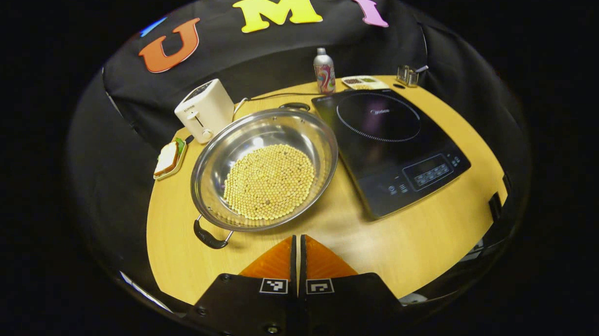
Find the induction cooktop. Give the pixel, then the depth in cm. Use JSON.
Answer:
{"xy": [389, 148], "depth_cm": 22.5}

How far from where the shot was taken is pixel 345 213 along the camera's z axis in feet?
0.689

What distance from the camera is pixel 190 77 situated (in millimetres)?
401

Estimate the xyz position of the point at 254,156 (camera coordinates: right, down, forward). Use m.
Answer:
(-0.094, -0.028, 0.320)

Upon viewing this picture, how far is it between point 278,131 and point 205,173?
7.01 inches

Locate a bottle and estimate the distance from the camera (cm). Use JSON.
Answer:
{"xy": [325, 71], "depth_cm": 37.2}

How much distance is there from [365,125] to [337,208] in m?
0.178

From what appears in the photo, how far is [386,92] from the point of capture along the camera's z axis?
0.328m

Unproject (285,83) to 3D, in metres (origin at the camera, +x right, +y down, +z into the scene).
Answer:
(-0.061, -0.396, 0.559)

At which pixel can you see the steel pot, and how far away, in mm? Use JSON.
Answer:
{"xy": [264, 168], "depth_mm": 297}

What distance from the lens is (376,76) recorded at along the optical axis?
509 millimetres

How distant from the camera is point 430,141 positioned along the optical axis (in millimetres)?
213

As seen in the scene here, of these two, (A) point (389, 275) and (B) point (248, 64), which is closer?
(A) point (389, 275)

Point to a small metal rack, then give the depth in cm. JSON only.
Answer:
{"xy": [407, 75], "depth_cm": 36.9}

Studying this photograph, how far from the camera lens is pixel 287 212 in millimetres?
229

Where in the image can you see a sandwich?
(168, 158)

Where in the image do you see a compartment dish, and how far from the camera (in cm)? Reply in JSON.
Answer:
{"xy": [364, 82], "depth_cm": 44.6}

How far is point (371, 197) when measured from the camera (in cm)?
18.5

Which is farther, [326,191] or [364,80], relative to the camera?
[364,80]

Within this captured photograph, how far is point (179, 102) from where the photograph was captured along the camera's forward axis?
458 millimetres

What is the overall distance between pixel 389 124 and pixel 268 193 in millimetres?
269

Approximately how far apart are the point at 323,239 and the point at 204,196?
20.8cm
